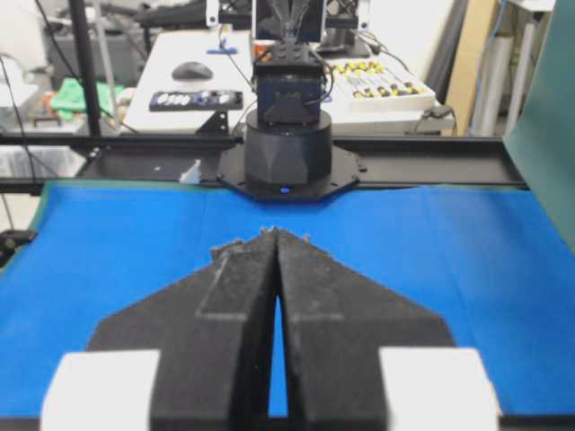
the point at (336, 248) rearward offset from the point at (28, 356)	0.162 m
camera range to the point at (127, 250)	0.696 m
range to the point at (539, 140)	0.837 m
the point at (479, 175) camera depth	0.883 m
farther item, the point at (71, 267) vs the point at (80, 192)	the point at (80, 192)
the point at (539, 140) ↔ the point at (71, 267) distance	0.655 m
